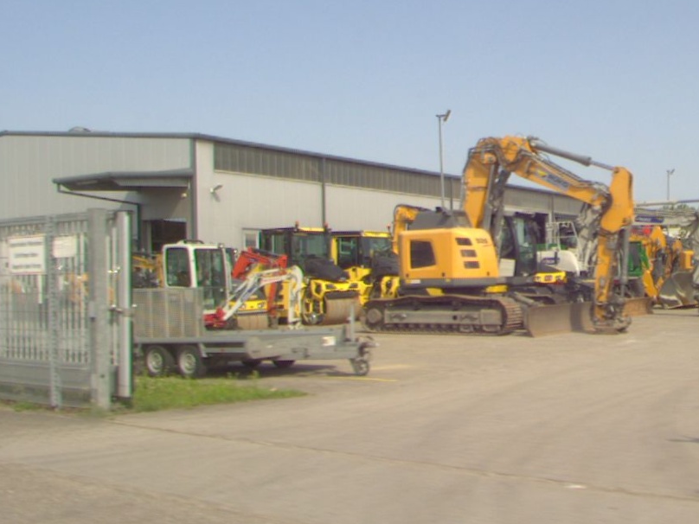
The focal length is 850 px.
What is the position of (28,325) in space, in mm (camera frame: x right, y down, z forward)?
(-3764, 747, 11178)

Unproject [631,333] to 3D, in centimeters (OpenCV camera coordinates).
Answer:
(666, 162, 1923)

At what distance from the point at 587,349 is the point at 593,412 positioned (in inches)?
282

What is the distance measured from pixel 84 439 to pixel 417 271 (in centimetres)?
1366

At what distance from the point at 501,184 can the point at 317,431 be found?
14113 mm

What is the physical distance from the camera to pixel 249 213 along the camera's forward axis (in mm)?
45019

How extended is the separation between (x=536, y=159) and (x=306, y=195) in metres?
28.4

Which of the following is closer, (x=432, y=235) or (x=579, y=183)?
(x=579, y=183)

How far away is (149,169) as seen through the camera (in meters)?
45.1

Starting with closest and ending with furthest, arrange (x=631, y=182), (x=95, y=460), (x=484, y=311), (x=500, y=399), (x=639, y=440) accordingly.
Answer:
(x=639, y=440), (x=95, y=460), (x=500, y=399), (x=631, y=182), (x=484, y=311)

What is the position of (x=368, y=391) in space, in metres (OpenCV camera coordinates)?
(0.28, 1.58, 10.87)

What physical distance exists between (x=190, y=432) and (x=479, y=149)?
14683 mm

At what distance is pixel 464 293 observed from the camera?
21580mm

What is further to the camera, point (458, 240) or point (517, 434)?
point (458, 240)

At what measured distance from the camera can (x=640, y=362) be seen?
13591mm

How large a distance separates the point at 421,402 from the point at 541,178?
11748 millimetres

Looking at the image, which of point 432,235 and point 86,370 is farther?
point 432,235

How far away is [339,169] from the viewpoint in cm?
4984

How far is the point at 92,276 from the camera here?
33.0 ft

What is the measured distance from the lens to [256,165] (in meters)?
45.4

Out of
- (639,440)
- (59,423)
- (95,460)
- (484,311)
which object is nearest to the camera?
(639,440)

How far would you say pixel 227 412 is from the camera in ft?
31.1

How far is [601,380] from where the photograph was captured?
11287 mm
